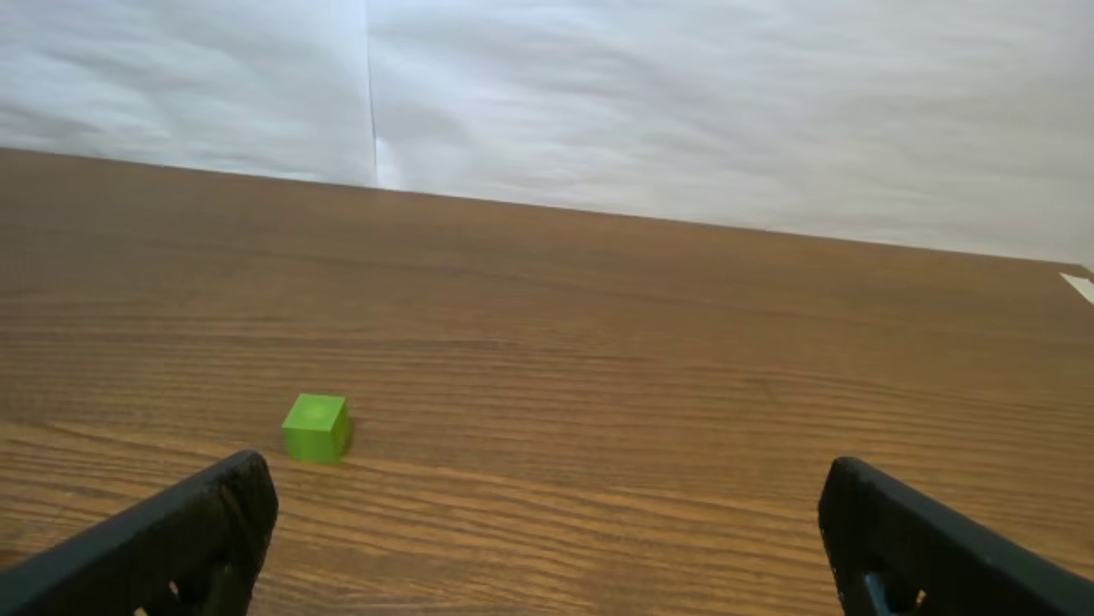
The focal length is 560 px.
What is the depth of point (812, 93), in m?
0.544
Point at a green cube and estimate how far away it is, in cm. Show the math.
Pixel: (317, 421)
Opposite edges: (282, 425), (349, 432)
Apparent size = sqrt((349 - 282)**2 + (432 - 425)**2) = 67 px
Actual size ~ 3.5 cm
Depth = focal length * actual size / apparent size = 560 * 3.5 / 67 = 29.3 cm
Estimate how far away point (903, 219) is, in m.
0.611
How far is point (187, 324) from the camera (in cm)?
40.2
